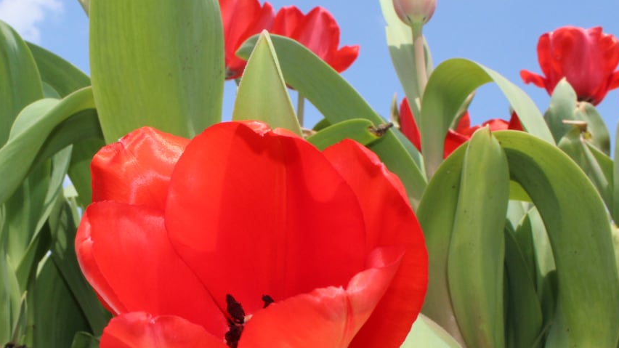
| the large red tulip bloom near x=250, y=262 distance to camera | 373 mm |
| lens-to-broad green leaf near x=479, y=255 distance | 525 mm |
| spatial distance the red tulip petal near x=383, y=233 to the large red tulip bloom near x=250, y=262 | 51 mm |
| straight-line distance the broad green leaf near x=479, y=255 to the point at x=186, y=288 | 215 mm |
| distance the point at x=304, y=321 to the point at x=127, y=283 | 64 mm |
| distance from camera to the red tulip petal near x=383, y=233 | 343 mm |
